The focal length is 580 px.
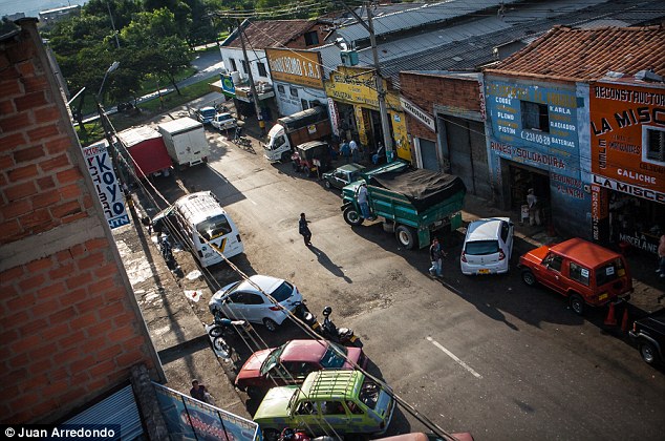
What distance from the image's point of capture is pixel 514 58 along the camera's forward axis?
2367 centimetres

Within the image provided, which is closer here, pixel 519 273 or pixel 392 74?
pixel 519 273

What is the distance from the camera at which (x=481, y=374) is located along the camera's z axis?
1578 cm

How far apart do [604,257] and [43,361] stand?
1554cm

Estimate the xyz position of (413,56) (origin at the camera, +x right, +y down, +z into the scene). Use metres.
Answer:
(4.96, -10.01, 35.47)

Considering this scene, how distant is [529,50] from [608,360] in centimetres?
1365

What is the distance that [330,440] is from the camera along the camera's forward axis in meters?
11.9

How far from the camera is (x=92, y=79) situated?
178 feet

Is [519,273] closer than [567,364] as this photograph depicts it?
No

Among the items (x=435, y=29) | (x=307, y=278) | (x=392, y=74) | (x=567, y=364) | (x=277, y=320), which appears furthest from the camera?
(x=435, y=29)

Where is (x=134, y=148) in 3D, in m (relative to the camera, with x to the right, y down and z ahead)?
(-12.45, -4.52, 36.62)

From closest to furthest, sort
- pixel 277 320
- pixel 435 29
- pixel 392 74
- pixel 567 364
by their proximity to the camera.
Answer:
pixel 567 364 < pixel 277 320 < pixel 392 74 < pixel 435 29

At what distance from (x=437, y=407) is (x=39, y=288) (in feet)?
37.8

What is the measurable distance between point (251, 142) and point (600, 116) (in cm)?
2869

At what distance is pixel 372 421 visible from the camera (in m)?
13.5

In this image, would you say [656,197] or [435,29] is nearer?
[656,197]

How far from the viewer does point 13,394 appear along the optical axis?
5660mm

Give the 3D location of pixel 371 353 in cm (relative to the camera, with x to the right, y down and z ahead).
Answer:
(119, 400, 1755)

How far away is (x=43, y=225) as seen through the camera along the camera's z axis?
5.53 m

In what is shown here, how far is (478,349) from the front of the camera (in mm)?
16828

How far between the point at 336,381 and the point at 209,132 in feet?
123

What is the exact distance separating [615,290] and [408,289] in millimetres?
6762

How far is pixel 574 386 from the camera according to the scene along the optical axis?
578 inches
